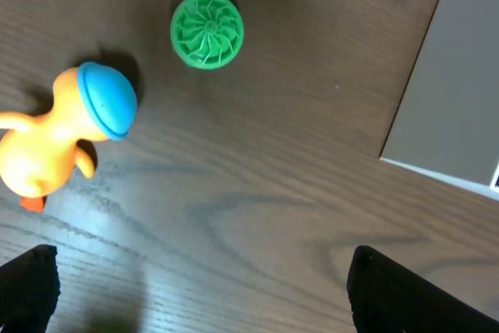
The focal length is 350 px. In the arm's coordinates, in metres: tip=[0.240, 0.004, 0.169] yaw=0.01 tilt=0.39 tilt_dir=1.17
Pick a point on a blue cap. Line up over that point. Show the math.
Blue cap: pixel (106, 89)
Going straight down, the gripper lands at: (159, 160)
Error right in the image ≈ -0.034 m
Error up in the image ≈ 0.051 m
Image right, in the arm's axes = (cos(yaw), sin(yaw)) = (cos(0.01), sin(0.01)) = (1.000, 0.010)
Image up, in the arm's axes = (-sin(yaw), cos(yaw)) = (-0.010, 1.000)
Move = error right * image right + error up * image up = -0.034 * (1.000, 0.010) + 0.051 * (-0.010, 1.000) = (-0.035, 0.051) m
New position = tip + move = (0.240, 0.004) + (-0.035, 0.051) = (0.205, 0.055) m
Distance to move = sqrt((-0.035)^2 + 0.051^2) = 0.062 m
Lined up before the move (within 0.02 m)? 0.062 >= 0.02, so no
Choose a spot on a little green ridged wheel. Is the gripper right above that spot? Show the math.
Little green ridged wheel: pixel (207, 26)
Going straight down, the gripper lands at: (159, 160)
Error right in the image ≈ 0.031 m
Error up in the image ≈ 0.097 m
Image right, in the arm's axes = (cos(yaw), sin(yaw)) = (cos(0.01), sin(0.01)) = (1.000, 0.010)
Image up, in the arm's axes = (-sin(yaw), cos(yaw)) = (-0.010, 1.000)
Move = error right * image right + error up * image up = 0.031 * (1.000, 0.010) + 0.097 * (-0.010, 1.000) = (0.030, 0.097) m
New position = tip + move = (0.240, 0.004) + (0.030, 0.097) = (0.270, 0.101) m
Distance to move = sqrt(0.030^2 + 0.097^2) = 0.102 m
Lined up (within 0.02 m)? 0.102 >= 0.02, so no
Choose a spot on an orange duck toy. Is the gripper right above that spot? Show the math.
Orange duck toy: pixel (92, 114)
Going straight down, the gripper lands at: (159, 160)
Error right in the image ≈ -0.043 m
Error up in the image ≈ 0.036 m
Image right, in the arm's axes = (cos(yaw), sin(yaw)) = (cos(0.01), sin(0.01)) = (1.000, 0.010)
Image up, in the arm's axes = (-sin(yaw), cos(yaw)) = (-0.010, 1.000)
Move = error right * image right + error up * image up = -0.043 * (1.000, 0.010) + 0.036 * (-0.010, 1.000) = (-0.043, 0.036) m
New position = tip + move = (0.240, 0.004) + (-0.043, 0.036) = (0.197, 0.040) m
Distance to move = sqrt((-0.043)^2 + 0.036^2) = 0.056 m
Lined up (within 0.02 m)? 0.056 >= 0.02, so no
